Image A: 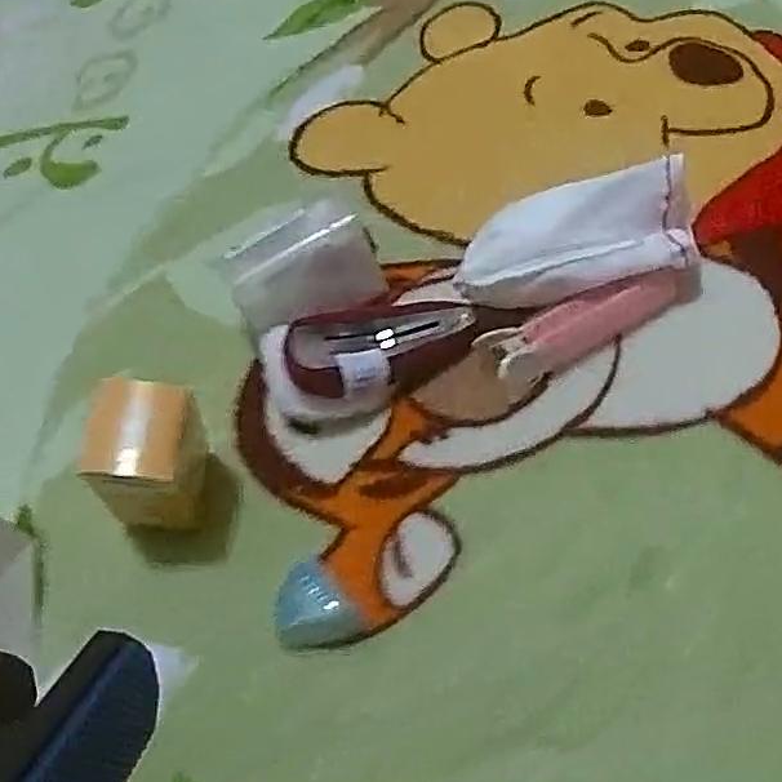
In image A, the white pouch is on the right.
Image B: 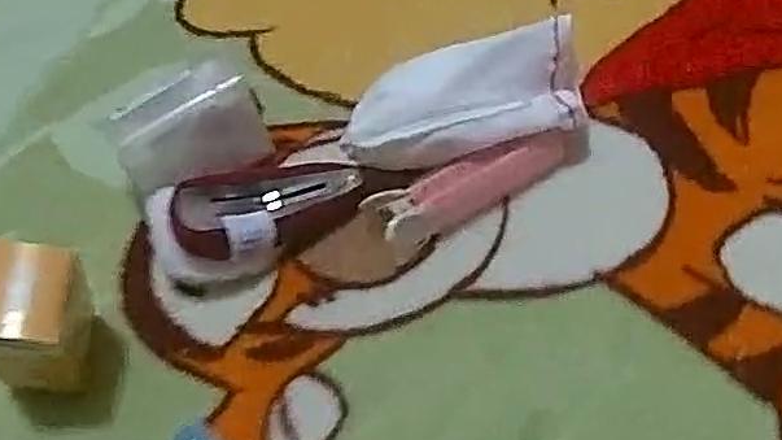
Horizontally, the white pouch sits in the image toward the right.
